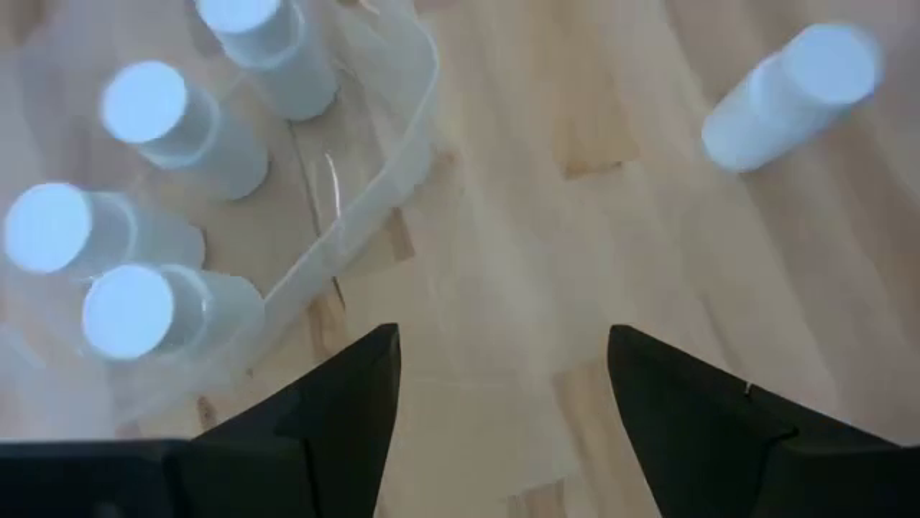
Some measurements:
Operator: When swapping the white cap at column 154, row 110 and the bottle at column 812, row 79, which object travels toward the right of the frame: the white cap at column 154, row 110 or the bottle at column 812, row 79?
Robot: the white cap
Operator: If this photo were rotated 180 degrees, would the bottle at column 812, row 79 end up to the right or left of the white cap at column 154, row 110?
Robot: left
